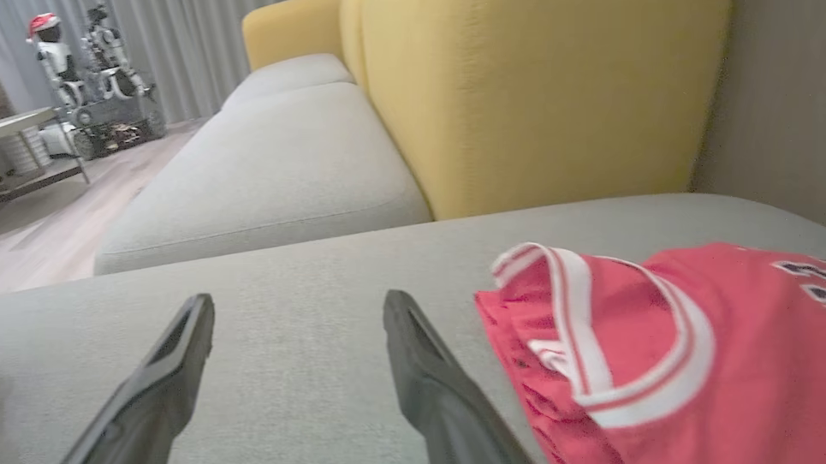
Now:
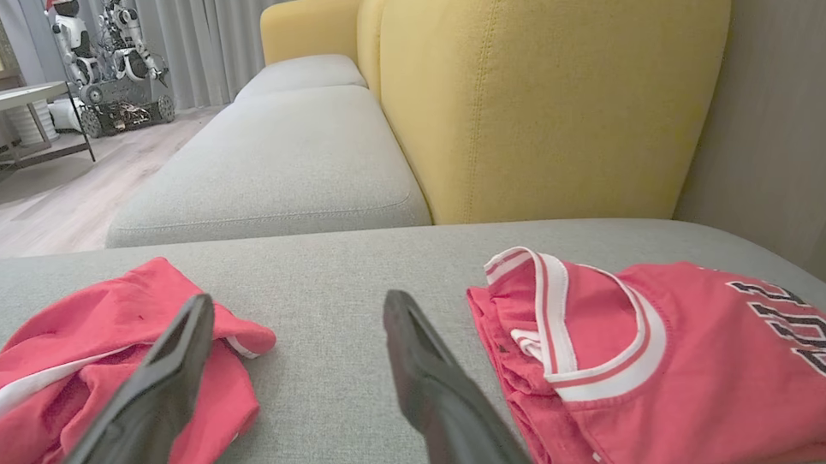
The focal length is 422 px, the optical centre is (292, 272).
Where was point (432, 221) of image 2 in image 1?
[431, 216]
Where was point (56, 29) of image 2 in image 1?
[40, 56]
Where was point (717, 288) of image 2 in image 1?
[764, 272]
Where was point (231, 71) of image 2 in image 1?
[218, 81]
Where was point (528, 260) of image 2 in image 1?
[541, 257]
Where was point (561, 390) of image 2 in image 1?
[596, 415]
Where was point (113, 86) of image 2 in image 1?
[102, 106]
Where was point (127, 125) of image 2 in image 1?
[120, 144]
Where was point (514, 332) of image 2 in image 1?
[533, 343]
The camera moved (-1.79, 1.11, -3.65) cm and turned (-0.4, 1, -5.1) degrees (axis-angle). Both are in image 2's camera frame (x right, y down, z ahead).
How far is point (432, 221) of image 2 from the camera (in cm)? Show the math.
Match in image 1: (431, 216)
Lens distortion: small
With the camera's turn undone = (431, 216) rotated by (0.4, -1, 5.1) degrees = (428, 226)
Parallax in y = 226 - 221 = 5 px, too small to triangulate
Estimated depth ≈ 71.0 cm
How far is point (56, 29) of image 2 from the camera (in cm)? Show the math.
Match in image 1: (40, 56)
Lens distortion: small
With the camera's turn undone = (40, 56) rotated by (0.4, -1, 5.1) degrees = (50, 28)
Parallax in x = 50 - 56 = -6 px, too small to triangulate
Estimated depth ≈ 323.6 cm
